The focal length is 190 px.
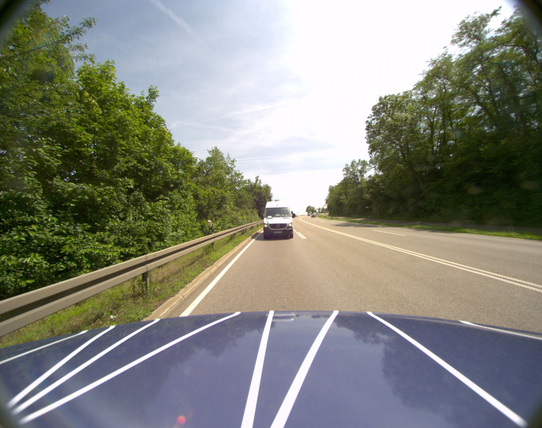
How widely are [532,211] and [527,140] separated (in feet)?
23.3

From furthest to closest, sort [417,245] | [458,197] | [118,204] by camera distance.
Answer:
[458,197] → [417,245] → [118,204]

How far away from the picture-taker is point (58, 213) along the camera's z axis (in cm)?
476

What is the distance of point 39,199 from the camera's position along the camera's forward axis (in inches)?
176

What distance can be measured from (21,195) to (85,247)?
1.71m

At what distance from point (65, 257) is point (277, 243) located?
339 inches

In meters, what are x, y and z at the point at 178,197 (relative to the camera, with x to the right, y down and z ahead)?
(-4.54, -0.90, 9.18)

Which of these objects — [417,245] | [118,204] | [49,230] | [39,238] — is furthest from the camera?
[417,245]

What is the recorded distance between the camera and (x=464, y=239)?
10.3 meters

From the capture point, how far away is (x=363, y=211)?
4785cm

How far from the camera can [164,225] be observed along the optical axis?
23.6 ft

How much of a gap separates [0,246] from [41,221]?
2.43 ft

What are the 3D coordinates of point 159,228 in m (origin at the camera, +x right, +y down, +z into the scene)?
(-4.12, 0.44, 6.96)

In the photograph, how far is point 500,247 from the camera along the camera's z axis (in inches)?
318

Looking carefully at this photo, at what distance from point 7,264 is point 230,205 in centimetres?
1670

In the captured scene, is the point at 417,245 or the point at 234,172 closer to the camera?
the point at 417,245

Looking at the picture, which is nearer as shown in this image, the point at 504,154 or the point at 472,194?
the point at 504,154

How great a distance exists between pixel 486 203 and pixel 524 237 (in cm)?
927

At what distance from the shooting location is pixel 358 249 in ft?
28.5

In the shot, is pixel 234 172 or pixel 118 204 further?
pixel 234 172

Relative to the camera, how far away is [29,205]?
3.91 m

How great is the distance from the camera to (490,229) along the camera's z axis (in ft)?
49.6

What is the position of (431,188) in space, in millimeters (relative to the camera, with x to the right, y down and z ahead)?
(21027, -3653, 25069)
